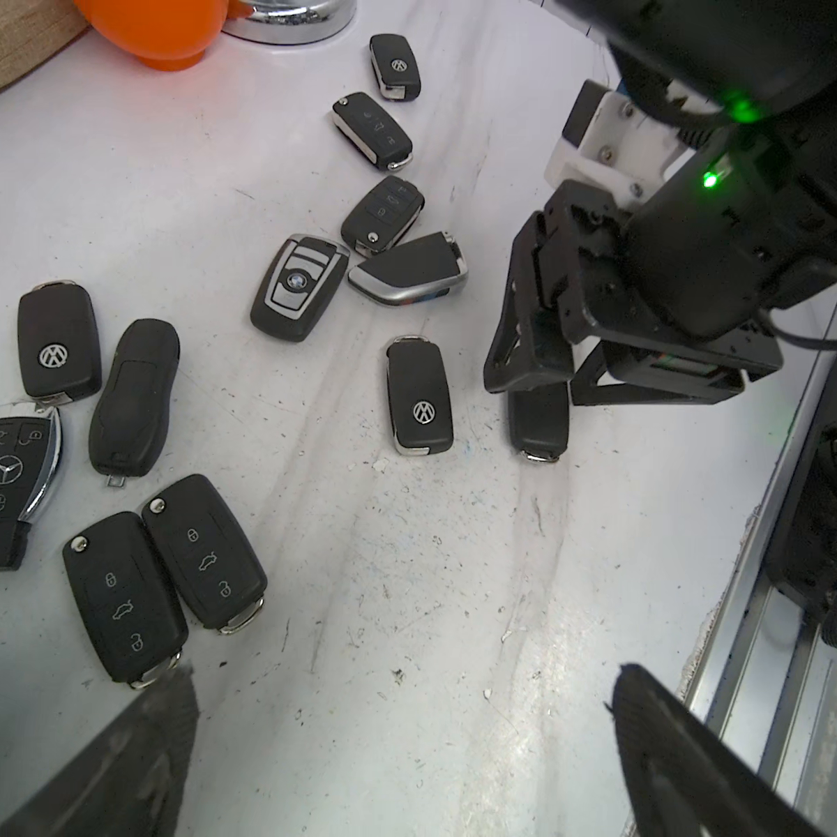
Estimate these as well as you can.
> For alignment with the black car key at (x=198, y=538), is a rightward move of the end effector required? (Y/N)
N.
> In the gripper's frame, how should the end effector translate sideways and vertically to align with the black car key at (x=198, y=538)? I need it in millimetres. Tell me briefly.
Move 88 millimeters left and 51 millimeters down.
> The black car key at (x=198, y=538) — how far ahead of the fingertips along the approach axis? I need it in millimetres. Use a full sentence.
In the pointing direction, the distance still to close between the jaws and the black car key at (x=198, y=538) is 102 millimeters.
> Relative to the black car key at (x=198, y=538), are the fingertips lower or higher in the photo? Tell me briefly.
The fingertips are lower in the photo.
